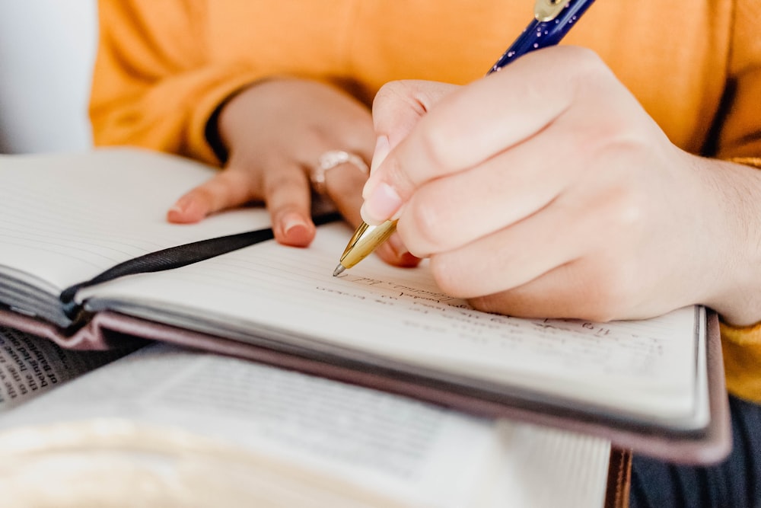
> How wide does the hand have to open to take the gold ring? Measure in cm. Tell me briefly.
1.9 centimeters, roughly.
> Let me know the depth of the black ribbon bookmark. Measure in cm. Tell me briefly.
Somewhere near 19.6 centimeters.
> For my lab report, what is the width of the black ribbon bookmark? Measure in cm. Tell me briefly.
That'd be about 0.6 centimeters.
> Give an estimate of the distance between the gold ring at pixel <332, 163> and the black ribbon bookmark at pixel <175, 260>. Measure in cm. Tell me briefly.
Looks like 8.8 centimeters.
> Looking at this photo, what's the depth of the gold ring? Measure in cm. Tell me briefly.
It's roughly 26.9 centimeters from the lens.
